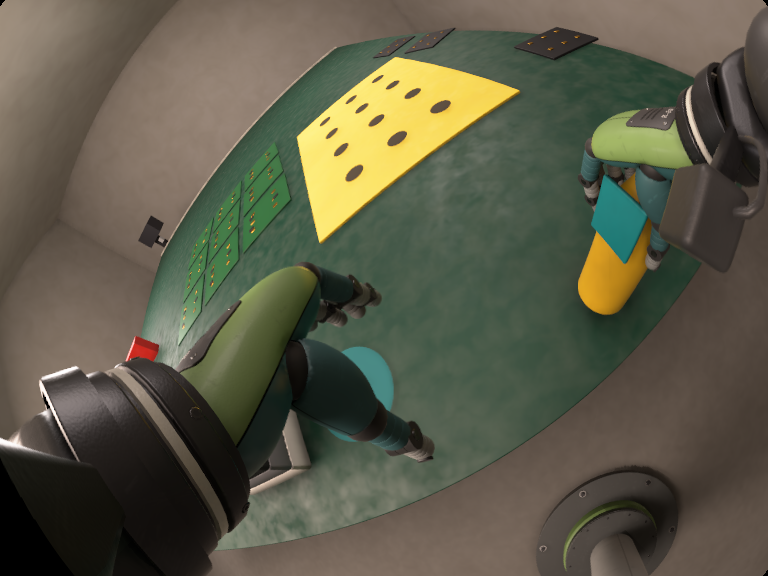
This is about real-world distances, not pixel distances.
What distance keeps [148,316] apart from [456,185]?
279.8 cm

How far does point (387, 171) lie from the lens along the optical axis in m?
0.63

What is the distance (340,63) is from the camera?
159.3 centimetres

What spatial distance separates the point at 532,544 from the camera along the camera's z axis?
2.124 feet

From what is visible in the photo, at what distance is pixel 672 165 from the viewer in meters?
0.09

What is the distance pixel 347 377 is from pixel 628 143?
21.3cm

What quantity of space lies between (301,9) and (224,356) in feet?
15.93

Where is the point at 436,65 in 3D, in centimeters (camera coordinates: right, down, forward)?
(17.7, -75.2, 75.6)

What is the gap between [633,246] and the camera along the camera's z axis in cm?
17.1

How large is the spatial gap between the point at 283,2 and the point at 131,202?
3.94m

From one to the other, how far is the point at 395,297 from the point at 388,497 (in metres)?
0.32

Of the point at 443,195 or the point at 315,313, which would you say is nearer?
the point at 315,313

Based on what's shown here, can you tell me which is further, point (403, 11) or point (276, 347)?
point (403, 11)

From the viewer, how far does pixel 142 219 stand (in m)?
3.63

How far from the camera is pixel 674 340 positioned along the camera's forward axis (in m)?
0.65

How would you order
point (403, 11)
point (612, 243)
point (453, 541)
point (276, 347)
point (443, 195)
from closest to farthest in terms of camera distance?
point (276, 347), point (612, 243), point (443, 195), point (453, 541), point (403, 11)

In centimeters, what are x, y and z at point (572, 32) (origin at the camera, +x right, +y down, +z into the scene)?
(55.4, -75.1, 46.8)

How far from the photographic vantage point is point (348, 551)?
1.00 meters

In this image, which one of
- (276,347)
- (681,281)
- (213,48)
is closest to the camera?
(276,347)

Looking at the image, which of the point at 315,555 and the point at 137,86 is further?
the point at 137,86

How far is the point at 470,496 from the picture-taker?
0.88 metres

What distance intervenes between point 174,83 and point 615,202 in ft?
16.09

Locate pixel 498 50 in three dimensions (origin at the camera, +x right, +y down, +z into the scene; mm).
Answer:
(354, -734, 622)
